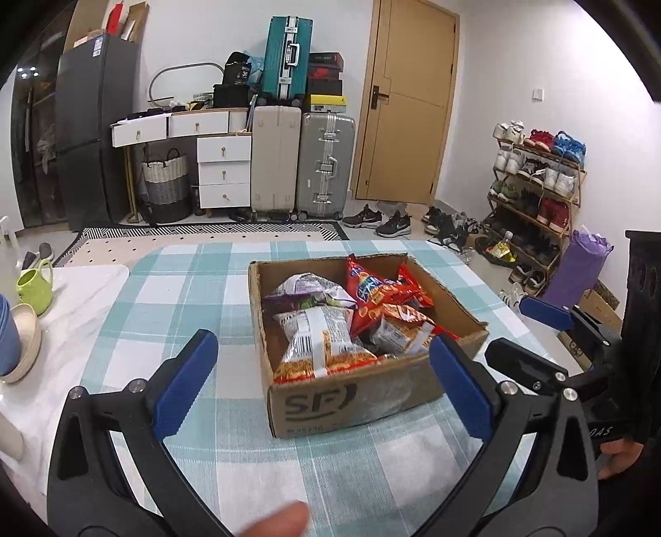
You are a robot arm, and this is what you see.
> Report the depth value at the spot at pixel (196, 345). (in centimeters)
From where the picture was taken, the spot at pixel (196, 345) is about 8.8 centimeters away.
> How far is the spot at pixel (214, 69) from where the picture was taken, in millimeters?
The estimated depth of the spot at pixel (214, 69) from the camera is 1335 millimeters.
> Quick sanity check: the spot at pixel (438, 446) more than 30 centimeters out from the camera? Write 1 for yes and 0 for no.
0
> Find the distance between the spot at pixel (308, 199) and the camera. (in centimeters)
The camera sees the spot at pixel (308, 199) at a depth of 165.4 centimeters.
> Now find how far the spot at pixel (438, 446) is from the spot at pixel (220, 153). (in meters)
The actual distance between the spot at pixel (220, 153) and the spot at pixel (438, 446) is close to 1.633 meters.
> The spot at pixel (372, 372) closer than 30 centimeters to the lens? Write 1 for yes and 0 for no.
1
